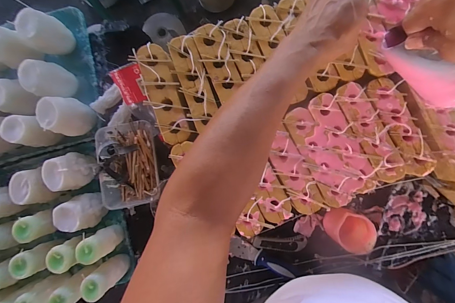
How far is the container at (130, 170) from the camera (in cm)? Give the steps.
Opposite edges: (128, 122), (128, 208)
Real size: about 18.4 cm
Apparent size = 208 - 122 = 86 px
Focal length: about 260 px
Depth = focal length * real size / apparent size = 260 * 18.4 / 86 = 55.6 cm
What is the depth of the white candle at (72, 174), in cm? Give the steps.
Opposite edges: (43, 181), (96, 163)
Real size: about 13.1 cm
Apparent size = sqrt((96 - 43)^2 + (181 - 163)^2) = 56 px
Depth = focal length * real size / apparent size = 260 * 13.1 / 56 = 60.8 cm
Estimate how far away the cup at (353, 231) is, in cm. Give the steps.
Opposite edges: (328, 211), (372, 249)
Real size: about 12.4 cm
Apparent size = sqrt((372 - 328)^2 + (249 - 211)^2) = 58 px
Depth = focal length * real size / apparent size = 260 * 12.4 / 58 = 55.6 cm
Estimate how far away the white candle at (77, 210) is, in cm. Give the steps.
Opposite edges: (53, 223), (103, 205)
Real size: about 12.3 cm
Apparent size = sqrt((103 - 53)^2 + (223 - 205)^2) = 53 px
Depth = focal length * real size / apparent size = 260 * 12.3 / 53 = 60.3 cm
